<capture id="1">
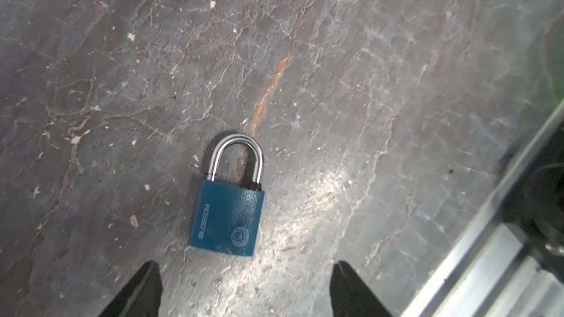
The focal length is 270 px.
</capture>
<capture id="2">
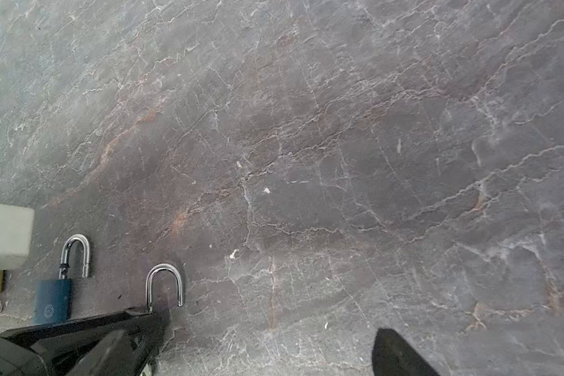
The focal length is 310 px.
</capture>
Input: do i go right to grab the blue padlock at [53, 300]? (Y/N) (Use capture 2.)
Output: N.
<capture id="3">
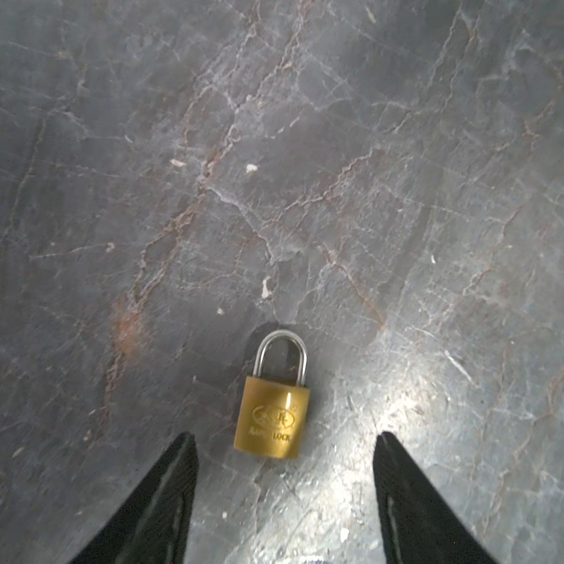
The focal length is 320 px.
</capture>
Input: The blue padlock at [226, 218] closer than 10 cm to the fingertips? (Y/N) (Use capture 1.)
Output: Y.
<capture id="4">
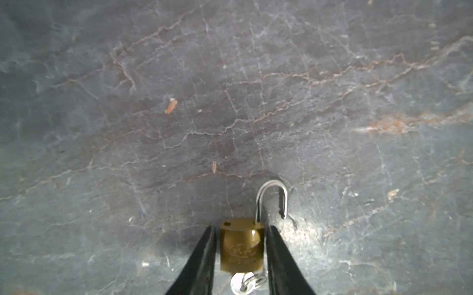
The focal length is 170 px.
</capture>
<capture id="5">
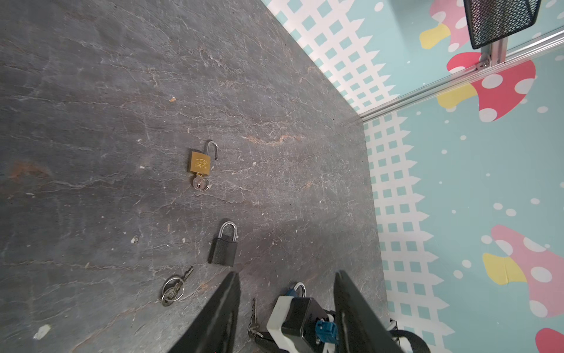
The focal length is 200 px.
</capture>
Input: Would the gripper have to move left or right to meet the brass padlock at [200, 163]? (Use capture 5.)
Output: For the brass padlock at [200, 163], it's left.
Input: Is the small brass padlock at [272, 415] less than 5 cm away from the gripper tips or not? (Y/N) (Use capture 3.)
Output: Y.
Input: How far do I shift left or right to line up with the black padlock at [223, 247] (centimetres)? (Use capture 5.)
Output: I'd say 7.5 cm left.
